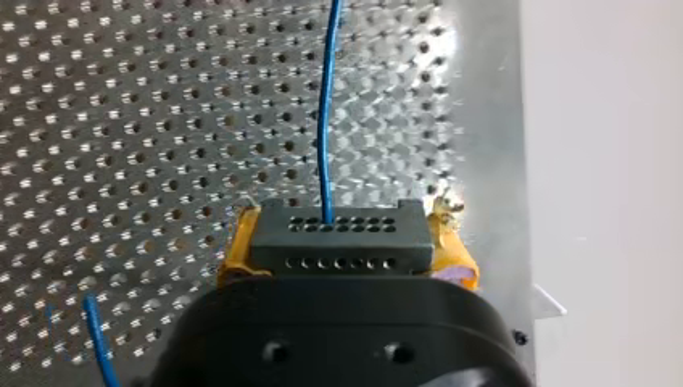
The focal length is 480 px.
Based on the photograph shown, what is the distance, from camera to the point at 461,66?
0.359 metres

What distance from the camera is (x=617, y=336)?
0.399m

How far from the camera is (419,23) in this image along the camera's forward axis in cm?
35.4

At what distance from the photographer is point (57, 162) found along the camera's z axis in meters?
0.333

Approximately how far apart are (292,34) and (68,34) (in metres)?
0.153

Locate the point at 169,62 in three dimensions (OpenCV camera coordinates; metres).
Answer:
(-0.122, -0.102, 0.342)

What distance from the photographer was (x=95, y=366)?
1.137 ft

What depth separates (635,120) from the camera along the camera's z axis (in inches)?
15.17

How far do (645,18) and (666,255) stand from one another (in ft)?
0.623

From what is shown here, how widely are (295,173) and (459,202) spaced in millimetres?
126

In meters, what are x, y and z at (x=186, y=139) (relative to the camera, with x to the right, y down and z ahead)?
(-0.112, -0.048, 0.346)

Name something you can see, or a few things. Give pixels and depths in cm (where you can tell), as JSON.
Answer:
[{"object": "blue cable", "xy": [326, 105]}, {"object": "dark connector block", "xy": [337, 237], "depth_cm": 11.0}]

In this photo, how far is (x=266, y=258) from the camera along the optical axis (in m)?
0.110

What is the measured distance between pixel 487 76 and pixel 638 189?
15.6cm

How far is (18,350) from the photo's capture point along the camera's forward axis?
33.7 centimetres
